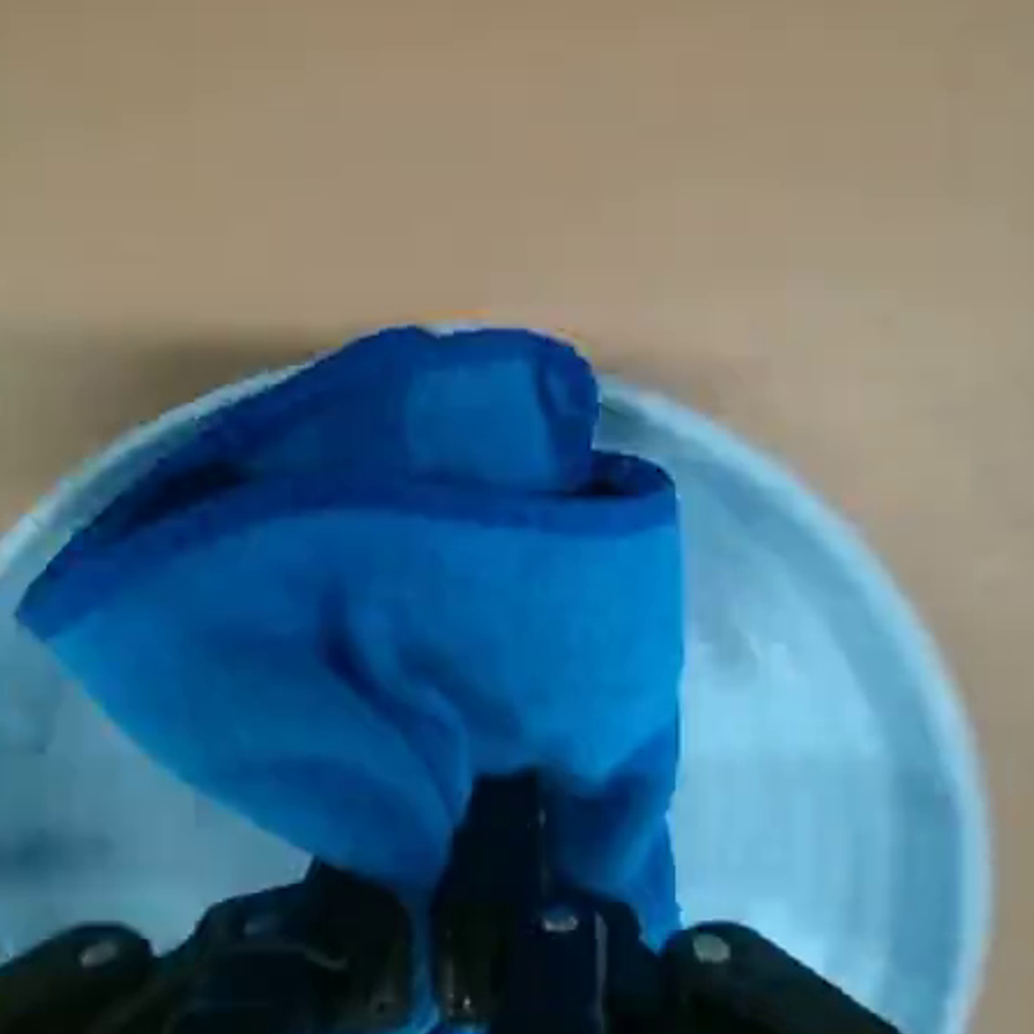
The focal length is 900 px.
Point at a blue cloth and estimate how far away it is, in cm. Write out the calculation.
Pixel: (385, 588)
Edge pixels: (28, 626), (680, 638)
Span in the image = sqrt((680 - 28)^2 + (638 - 626)^2) = 652 px
Actual span: about 10.4 cm
Depth = focal length * actual span / span in the image = 900 * 10.4 / 652 = 14.4 cm
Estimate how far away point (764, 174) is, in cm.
16.8
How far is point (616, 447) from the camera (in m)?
0.16
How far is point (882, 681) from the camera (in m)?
0.16
